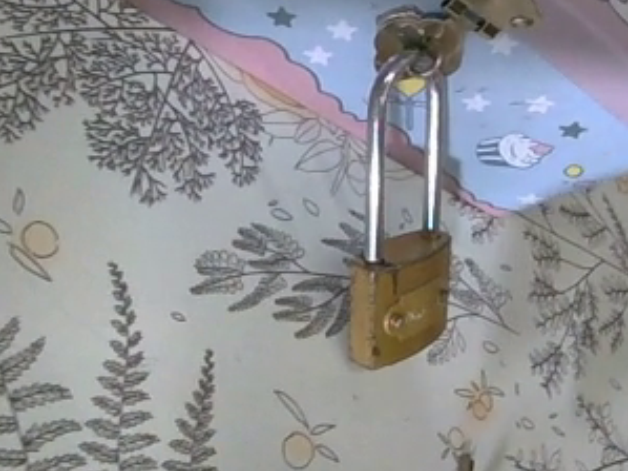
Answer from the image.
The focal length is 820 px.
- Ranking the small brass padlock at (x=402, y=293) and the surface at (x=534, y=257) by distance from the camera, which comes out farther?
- The surface at (x=534, y=257).
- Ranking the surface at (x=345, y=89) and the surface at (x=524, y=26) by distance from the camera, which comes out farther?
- The surface at (x=345, y=89).
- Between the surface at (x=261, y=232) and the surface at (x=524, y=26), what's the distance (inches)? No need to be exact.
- 3 inches.
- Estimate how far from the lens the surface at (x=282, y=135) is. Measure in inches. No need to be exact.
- 8 inches.
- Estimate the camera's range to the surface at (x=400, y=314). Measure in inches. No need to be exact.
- 8 inches.
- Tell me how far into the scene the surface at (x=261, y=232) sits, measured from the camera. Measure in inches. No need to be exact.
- 8 inches.
